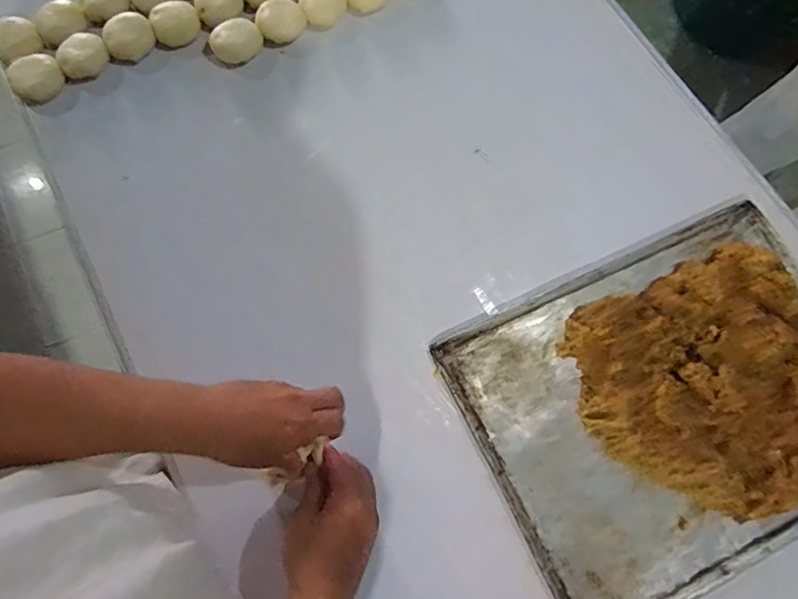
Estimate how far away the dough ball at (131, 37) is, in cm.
69.4
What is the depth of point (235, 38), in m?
0.68
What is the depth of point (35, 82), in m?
0.66
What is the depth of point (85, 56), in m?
0.67
